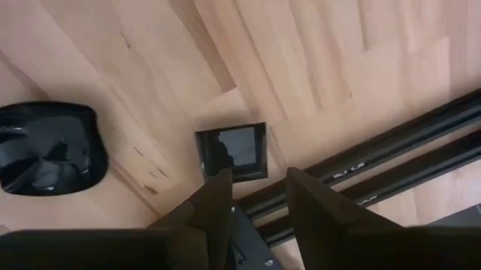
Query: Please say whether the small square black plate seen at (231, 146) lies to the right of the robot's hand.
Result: no
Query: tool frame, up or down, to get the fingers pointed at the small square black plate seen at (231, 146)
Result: down
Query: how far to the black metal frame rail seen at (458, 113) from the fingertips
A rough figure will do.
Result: about 0.24 metres
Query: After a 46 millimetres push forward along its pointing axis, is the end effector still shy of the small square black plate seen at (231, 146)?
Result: yes
